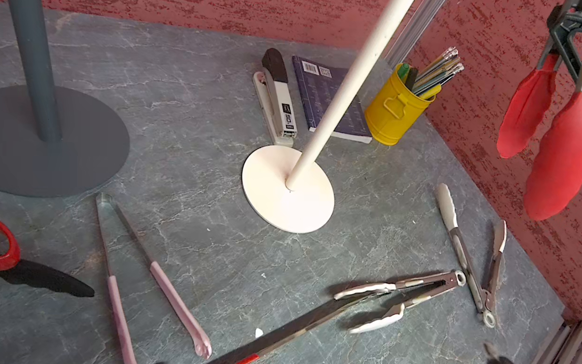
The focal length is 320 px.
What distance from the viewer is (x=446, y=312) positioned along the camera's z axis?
1.457ft

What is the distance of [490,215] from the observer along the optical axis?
645 millimetres

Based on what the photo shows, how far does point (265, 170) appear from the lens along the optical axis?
1.491 feet

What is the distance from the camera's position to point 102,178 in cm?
36.3

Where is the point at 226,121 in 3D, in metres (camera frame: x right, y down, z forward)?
(-0.090, -0.082, 0.487)

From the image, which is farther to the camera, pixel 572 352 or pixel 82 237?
pixel 572 352

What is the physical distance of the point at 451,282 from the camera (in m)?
0.47

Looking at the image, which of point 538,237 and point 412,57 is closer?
point 538,237

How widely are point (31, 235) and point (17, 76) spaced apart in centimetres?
19.0

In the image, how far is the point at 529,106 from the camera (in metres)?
0.26

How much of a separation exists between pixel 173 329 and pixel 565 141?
0.35 metres

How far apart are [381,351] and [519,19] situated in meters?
0.68

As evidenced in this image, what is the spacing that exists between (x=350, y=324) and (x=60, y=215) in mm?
322

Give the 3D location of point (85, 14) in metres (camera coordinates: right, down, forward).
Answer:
(-0.281, -0.216, 0.492)

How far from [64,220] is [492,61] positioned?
0.80 m

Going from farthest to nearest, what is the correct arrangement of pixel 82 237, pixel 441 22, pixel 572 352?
1. pixel 441 22
2. pixel 572 352
3. pixel 82 237

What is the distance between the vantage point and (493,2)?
2.158ft

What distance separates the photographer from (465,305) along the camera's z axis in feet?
1.53

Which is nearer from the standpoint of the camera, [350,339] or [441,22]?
[350,339]

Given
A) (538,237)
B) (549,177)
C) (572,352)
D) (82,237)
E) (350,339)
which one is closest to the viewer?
(549,177)

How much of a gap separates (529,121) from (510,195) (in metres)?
0.50

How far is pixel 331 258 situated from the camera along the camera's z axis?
42.1cm

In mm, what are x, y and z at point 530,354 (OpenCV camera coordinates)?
(392, 265, 462)
